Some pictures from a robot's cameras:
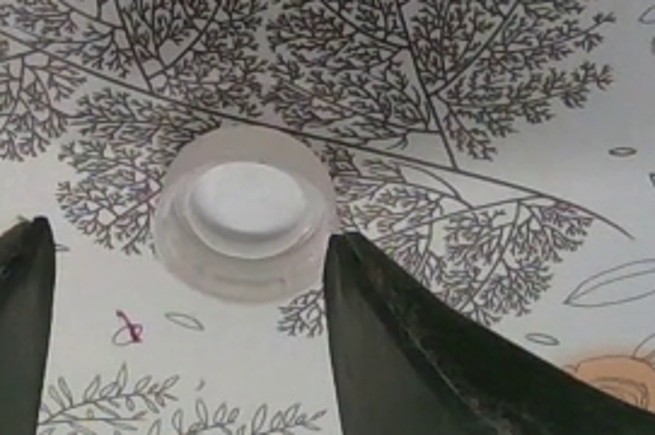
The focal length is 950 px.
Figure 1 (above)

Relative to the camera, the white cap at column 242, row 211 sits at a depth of 15.9 centimeters.
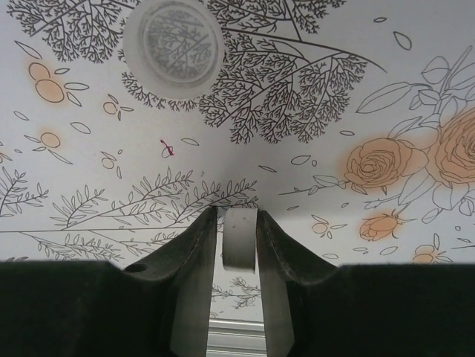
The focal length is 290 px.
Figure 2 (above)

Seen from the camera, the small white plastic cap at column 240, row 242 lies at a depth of 13.5 centimeters.
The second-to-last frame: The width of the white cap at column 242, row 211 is 3.1 centimeters.
